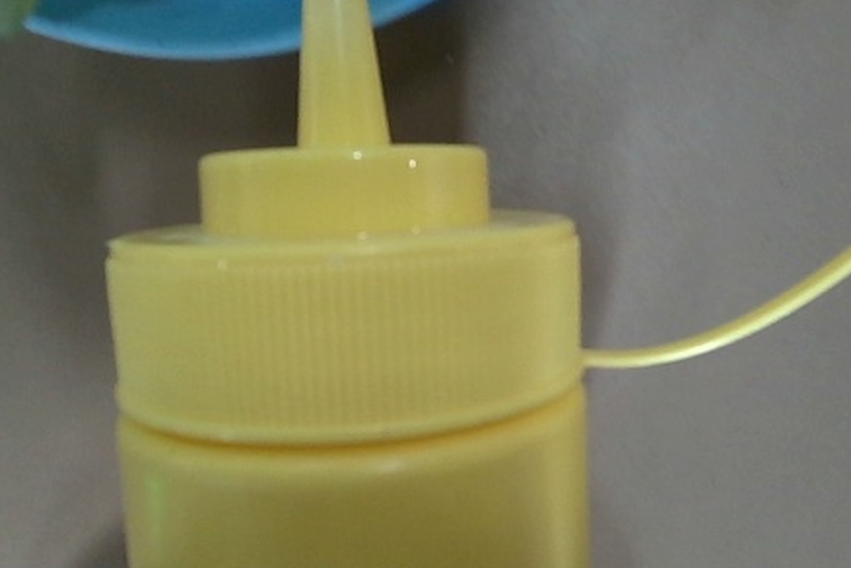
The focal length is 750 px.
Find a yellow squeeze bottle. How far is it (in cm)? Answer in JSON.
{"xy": [350, 353], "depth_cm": 7.1}
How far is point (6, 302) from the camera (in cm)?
19.4
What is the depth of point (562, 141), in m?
0.182
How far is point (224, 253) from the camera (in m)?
0.072
